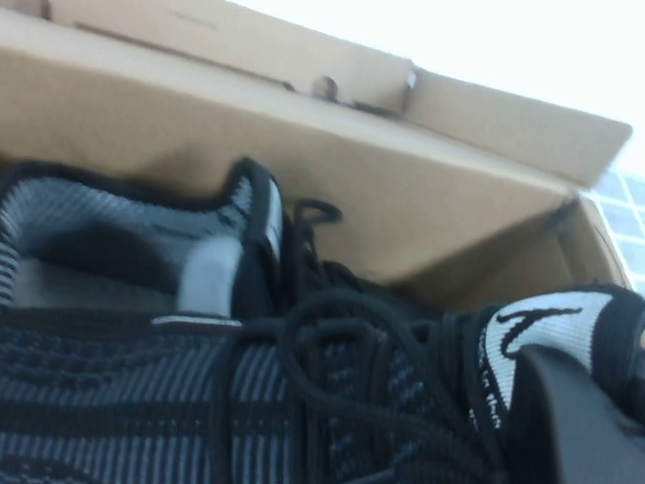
1. In this picture, how far from the camera is pixel x=511, y=255 in metres?
0.354
2. Looking at this photo, what's the depth of pixel x=455, y=248 in metres?
0.343
3. Guess how far pixel x=162, y=242 is from the lens. I need it in metres.
0.270
4. how far away is pixel x=139, y=286 from the camera in this shot
I need it in metres.
0.287
5. I need to know: is pixel x=572, y=262 nearer the camera than pixel x=77, y=201 is?
no
6. How far away does pixel x=166, y=259 sit from the point where this was shot in metres?
0.277
